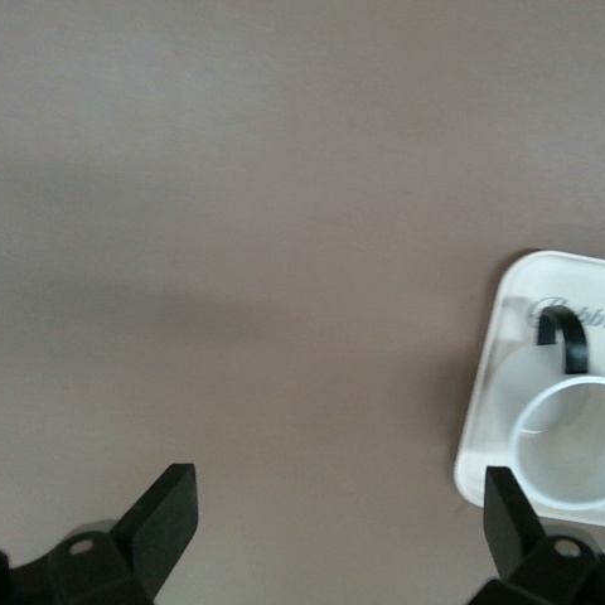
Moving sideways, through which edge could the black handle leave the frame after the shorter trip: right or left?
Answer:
Right.
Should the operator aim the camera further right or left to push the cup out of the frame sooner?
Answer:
Left.
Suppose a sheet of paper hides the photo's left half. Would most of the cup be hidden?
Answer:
No.
